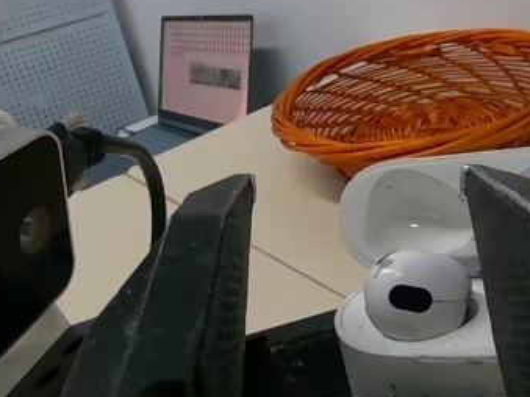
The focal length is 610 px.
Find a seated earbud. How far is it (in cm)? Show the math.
Pixel: (410, 293)
Edge pixels: (363, 295), (469, 295)
Apparent span = 469 − 363 = 106 px
Real span ≈ 1.8 cm
Distance = focal length × real span ÷ apparent span = 610 × 1.8 ÷ 106 = 10.4 cm
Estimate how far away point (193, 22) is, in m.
1.120
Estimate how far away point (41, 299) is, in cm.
13.0
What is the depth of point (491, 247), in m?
0.089
